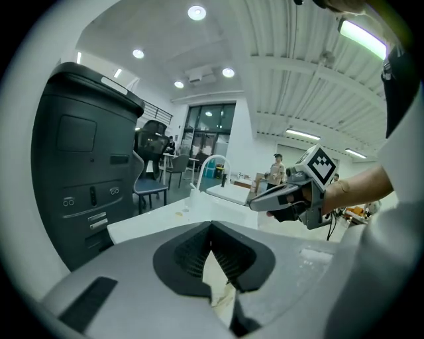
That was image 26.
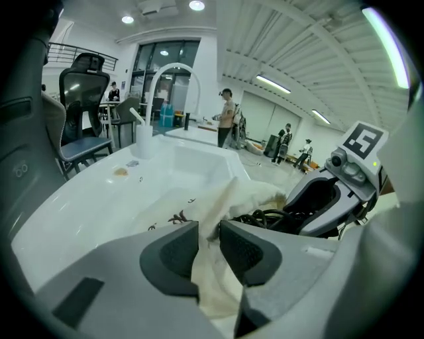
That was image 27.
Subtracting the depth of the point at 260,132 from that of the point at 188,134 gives -3.4 metres.
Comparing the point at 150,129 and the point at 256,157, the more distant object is the point at 256,157.
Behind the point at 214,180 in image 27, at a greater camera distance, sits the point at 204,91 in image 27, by 3.1 metres.
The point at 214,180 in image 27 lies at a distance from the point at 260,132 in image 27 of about 4.8 metres.
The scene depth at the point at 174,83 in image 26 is 4.3 metres.
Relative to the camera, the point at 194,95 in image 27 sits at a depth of 3.6 metres.
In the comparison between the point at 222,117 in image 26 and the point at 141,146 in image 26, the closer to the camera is the point at 141,146 in image 26.
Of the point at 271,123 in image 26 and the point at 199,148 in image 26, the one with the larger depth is the point at 199,148 in image 26.
